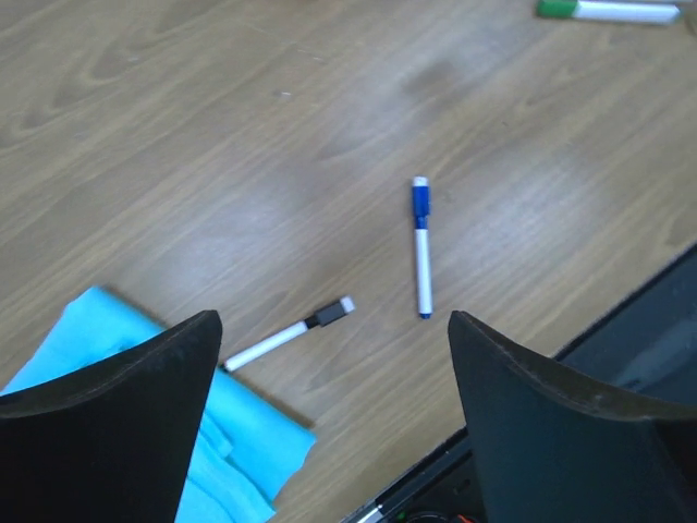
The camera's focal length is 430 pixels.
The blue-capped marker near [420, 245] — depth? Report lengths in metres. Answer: approximately 0.335 metres
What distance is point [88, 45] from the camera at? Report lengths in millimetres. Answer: approximately 309 millimetres
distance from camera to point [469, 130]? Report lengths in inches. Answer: approximately 13.5 inches
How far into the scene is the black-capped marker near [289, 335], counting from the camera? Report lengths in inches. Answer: approximately 12.9 inches
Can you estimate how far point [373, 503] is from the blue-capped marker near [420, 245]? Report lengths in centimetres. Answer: approximately 21.6 centimetres
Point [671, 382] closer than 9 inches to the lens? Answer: nope
